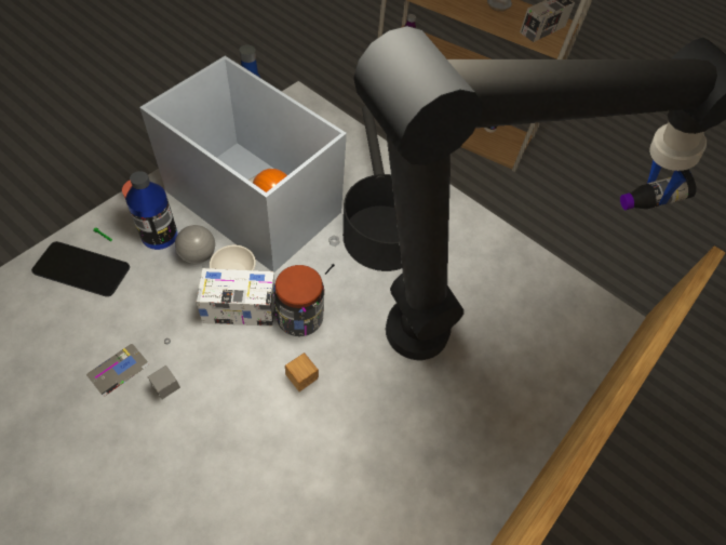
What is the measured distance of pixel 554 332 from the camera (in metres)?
1.091

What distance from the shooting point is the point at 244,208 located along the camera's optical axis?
1.014 m

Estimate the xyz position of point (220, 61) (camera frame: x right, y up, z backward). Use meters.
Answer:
(-0.267, 0.398, -1.109)

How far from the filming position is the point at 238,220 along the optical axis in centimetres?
106.5

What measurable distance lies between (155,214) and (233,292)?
0.209m

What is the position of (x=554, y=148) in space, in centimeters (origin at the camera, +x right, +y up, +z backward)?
(80.8, 52.1, -244.0)

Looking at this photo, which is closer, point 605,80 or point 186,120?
point 605,80

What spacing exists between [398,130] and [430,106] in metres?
0.037

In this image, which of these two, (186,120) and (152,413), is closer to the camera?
(152,413)

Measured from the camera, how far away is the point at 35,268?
1.077m

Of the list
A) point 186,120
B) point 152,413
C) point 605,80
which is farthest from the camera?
point 186,120

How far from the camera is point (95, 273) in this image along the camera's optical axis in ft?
3.548

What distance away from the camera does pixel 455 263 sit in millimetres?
1162

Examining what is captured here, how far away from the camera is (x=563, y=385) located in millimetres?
1032

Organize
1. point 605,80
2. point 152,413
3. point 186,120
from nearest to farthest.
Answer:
point 605,80 < point 152,413 < point 186,120

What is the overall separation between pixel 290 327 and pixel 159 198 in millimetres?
325

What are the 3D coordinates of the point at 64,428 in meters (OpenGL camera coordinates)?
(-0.468, -0.245, -0.932)

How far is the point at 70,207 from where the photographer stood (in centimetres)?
209.0

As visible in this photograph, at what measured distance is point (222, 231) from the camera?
3.783 feet

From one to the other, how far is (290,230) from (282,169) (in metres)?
0.224

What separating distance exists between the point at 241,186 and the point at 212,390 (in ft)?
1.124

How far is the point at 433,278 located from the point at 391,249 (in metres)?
0.249
